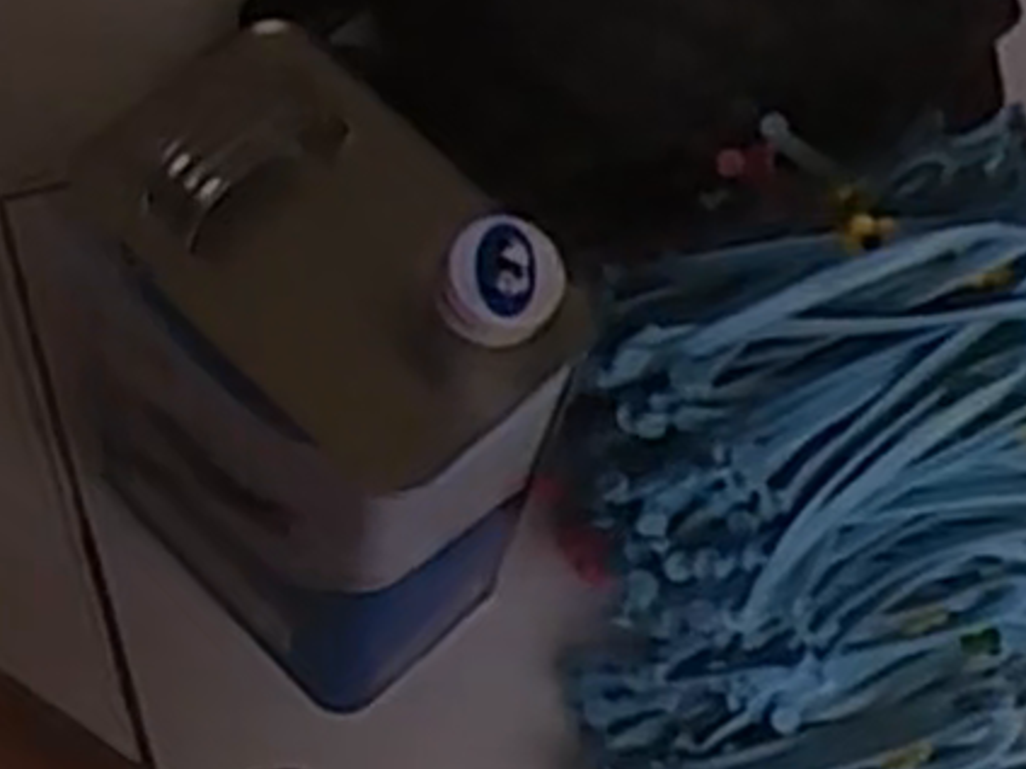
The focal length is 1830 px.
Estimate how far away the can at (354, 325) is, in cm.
69.4
